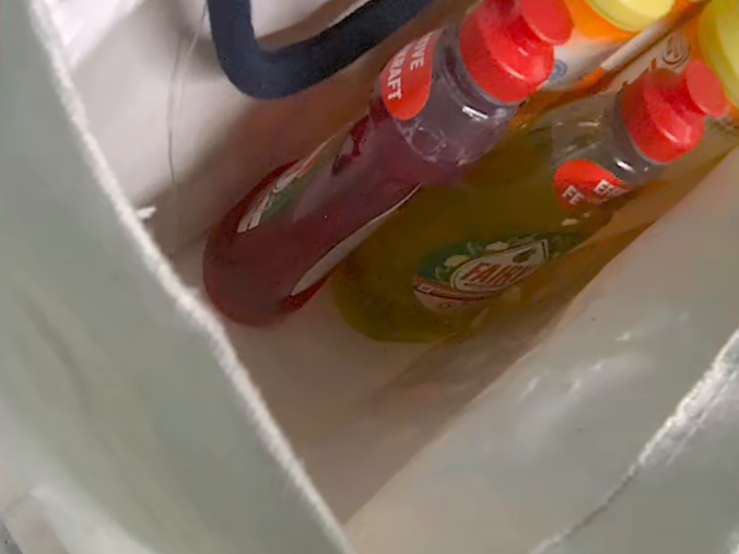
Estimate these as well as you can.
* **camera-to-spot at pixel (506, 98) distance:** 24 cm
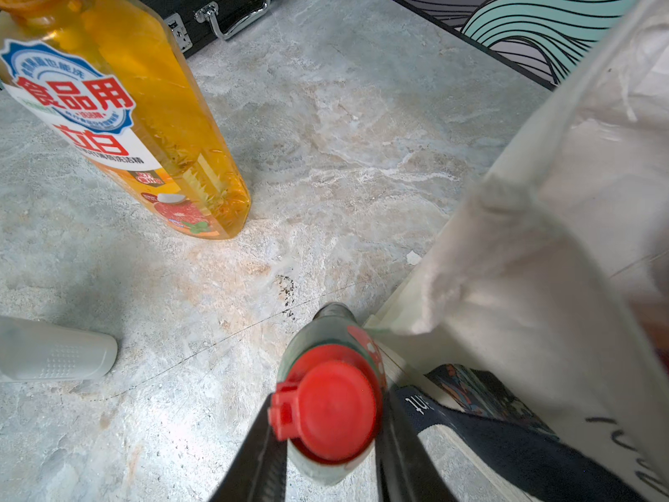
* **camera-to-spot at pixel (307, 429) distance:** 7 cm
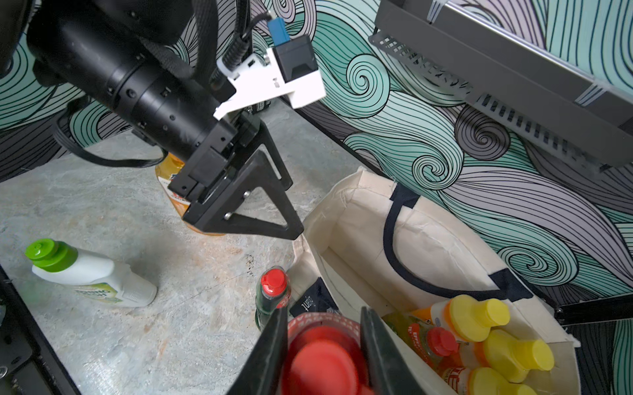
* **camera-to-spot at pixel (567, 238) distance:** 50 cm
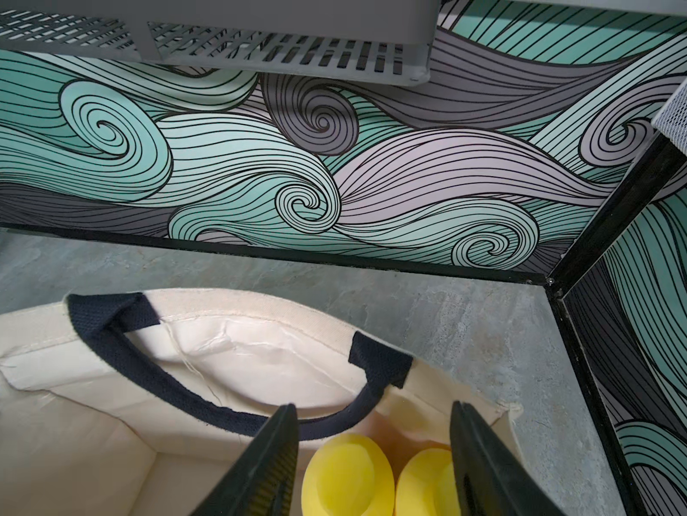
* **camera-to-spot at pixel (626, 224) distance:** 38 cm
